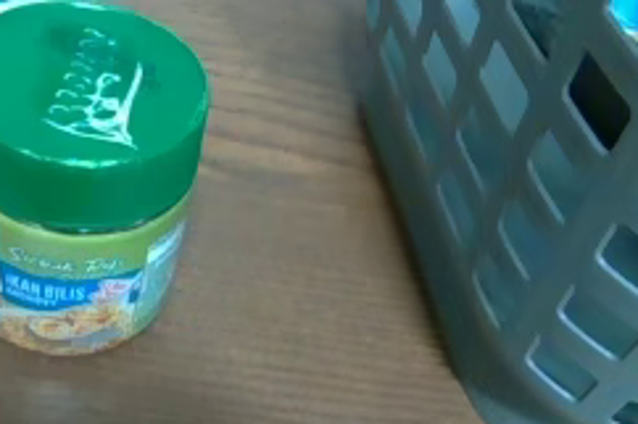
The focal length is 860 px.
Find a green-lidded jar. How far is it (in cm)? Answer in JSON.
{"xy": [77, 80], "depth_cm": 21.5}
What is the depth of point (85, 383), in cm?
25.2
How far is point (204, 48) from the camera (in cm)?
37.2
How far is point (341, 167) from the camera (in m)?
0.335
